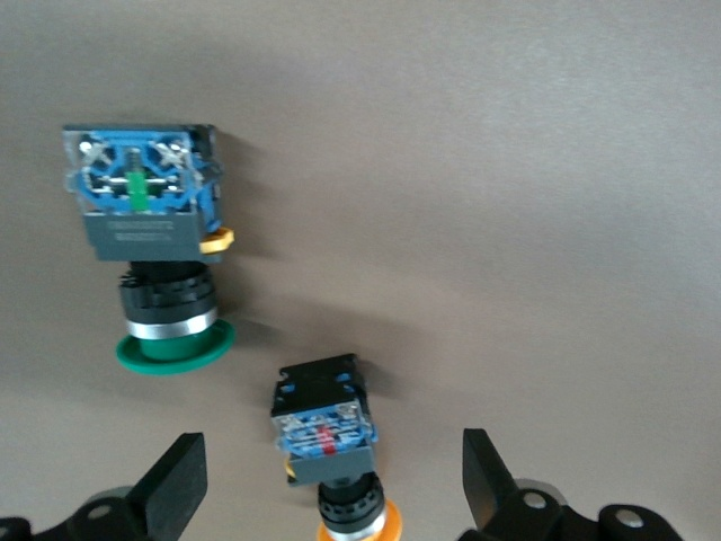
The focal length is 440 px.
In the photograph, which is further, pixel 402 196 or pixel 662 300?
pixel 662 300

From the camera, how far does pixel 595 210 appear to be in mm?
163

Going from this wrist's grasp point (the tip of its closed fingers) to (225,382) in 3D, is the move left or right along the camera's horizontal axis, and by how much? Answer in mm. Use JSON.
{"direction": "left", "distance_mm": 48}

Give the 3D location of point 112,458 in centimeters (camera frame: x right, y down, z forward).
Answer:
(-11.3, 8.2, 19.3)

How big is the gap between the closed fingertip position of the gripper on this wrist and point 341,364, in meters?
0.029

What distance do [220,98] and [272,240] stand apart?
0.050m

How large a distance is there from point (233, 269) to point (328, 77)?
7.6cm

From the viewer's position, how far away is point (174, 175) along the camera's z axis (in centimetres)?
12.7

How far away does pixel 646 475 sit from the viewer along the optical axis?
22.1 centimetres

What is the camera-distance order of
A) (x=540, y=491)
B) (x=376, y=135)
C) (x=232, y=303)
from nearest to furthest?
(x=540, y=491) → (x=376, y=135) → (x=232, y=303)

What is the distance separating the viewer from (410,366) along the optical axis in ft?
0.610

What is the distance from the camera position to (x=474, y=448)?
0.134m

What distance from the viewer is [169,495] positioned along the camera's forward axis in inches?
4.84

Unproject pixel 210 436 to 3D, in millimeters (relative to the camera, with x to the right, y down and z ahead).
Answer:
(-69, 72, 193)

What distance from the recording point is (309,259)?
0.538 ft

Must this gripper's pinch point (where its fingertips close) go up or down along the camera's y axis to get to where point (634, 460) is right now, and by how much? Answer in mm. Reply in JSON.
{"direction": "down", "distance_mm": 30}

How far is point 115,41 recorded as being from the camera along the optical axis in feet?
0.431

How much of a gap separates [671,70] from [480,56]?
2.60 inches

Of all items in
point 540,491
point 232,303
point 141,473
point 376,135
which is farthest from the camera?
point 141,473

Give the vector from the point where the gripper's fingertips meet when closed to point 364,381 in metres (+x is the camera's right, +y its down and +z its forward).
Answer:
(0.010, -0.018, 0.018)

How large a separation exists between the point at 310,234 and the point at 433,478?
5.38 inches

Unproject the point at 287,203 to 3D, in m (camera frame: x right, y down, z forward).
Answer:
(-0.027, -0.026, 0.155)

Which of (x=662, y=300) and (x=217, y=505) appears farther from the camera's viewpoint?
(x=217, y=505)

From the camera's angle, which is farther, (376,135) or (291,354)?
(291,354)

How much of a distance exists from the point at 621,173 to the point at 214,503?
22.8cm

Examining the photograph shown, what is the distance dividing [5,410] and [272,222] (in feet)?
0.459

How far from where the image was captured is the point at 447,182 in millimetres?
155
